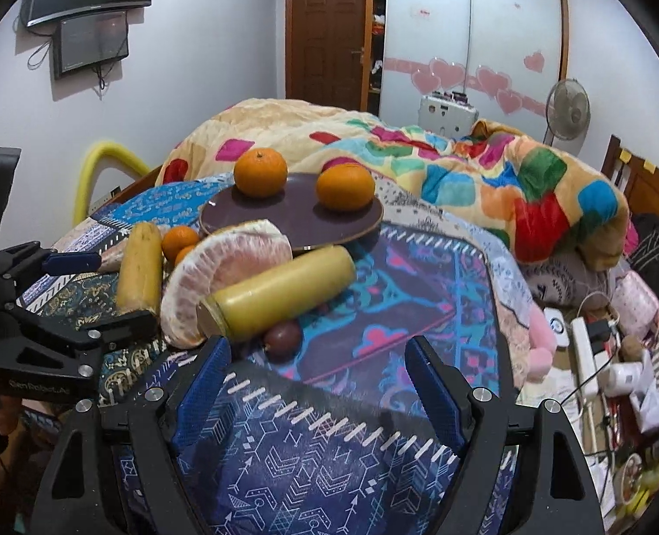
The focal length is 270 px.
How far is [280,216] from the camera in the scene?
292 millimetres

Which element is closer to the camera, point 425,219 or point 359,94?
point 425,219

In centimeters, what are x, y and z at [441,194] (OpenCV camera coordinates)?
(22.8, -14.7, 50.3)

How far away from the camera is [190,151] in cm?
65.2

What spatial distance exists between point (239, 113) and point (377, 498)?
2.918 ft

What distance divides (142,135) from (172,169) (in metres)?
0.837

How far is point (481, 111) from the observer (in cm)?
150.3

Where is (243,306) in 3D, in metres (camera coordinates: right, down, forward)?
(-0.050, 0.022, 0.151)

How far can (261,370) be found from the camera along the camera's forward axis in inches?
5.98

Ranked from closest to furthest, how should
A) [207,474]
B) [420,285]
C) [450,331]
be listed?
1. [207,474]
2. [450,331]
3. [420,285]

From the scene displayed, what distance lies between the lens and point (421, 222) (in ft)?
0.956

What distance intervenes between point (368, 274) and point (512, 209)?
1.399ft

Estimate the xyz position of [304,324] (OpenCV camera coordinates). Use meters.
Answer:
(-0.017, 0.040, 0.185)

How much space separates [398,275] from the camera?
22.8cm

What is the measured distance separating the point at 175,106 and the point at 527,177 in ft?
5.848

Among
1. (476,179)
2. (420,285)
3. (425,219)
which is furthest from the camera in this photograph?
(476,179)

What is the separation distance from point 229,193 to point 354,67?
251.8 centimetres

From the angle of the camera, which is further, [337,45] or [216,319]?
[337,45]

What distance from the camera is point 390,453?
11.6 centimetres

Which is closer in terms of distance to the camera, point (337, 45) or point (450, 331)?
point (450, 331)

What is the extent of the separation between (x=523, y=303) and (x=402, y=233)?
1.059 ft

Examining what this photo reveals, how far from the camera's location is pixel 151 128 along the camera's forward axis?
1128 mm

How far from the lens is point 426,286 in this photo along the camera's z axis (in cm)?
21.9
